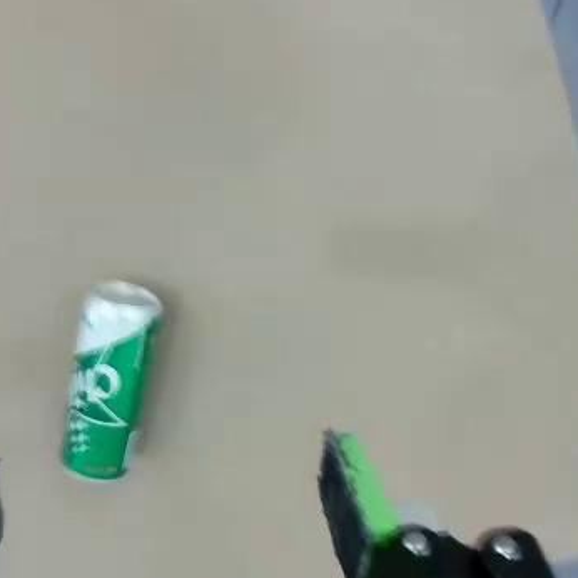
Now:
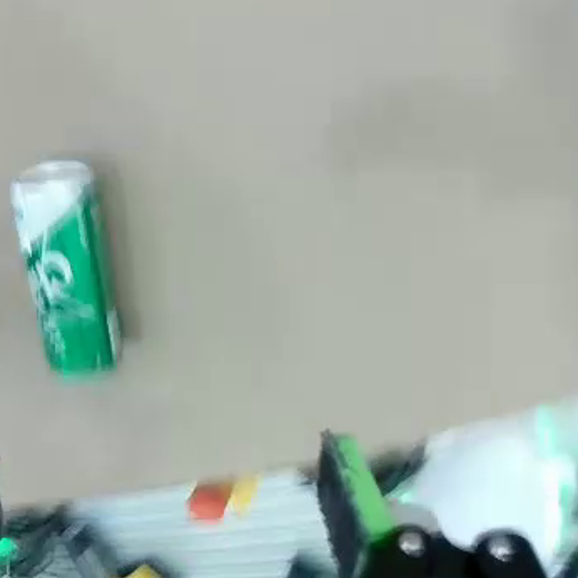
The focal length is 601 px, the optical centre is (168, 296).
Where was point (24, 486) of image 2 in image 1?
out of view
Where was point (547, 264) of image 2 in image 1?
[517, 466]
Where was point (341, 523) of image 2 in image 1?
on the gripper
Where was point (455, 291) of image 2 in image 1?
[442, 474]
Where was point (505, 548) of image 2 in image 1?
on the gripper
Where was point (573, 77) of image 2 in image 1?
out of view
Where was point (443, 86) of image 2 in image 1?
[484, 320]
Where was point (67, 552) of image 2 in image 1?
out of view
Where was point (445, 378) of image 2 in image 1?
hidden
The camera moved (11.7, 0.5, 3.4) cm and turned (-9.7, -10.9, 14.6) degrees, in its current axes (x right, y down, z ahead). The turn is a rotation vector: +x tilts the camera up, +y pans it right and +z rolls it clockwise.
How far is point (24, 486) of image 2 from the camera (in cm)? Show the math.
Match in image 1: out of view, so can't triangulate
Depth ≈ 58.2 cm
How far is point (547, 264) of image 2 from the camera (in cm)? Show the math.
Match in image 1: (517, 466)
Lens distortion: too large to triangulate
Depth ≈ 27.6 cm
